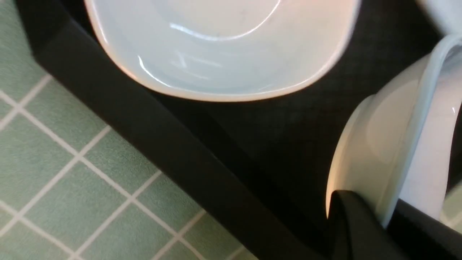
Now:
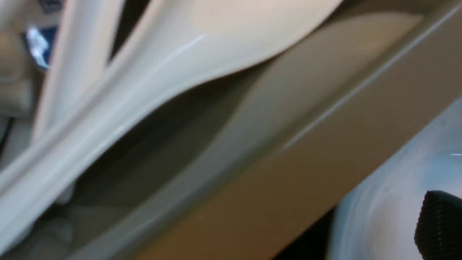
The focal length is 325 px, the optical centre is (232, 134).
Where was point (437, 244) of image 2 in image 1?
on the gripper
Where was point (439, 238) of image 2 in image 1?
on the gripper
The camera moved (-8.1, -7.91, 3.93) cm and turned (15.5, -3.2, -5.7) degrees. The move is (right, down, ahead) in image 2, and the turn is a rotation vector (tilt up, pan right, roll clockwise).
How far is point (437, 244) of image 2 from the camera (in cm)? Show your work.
Same point in image 1: it moves with the camera, so can't triangulate
Depth ~ 10.0 cm
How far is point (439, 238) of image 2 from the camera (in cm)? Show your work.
Same point in image 1: it moves with the camera, so can't triangulate
Depth ~ 9.9 cm
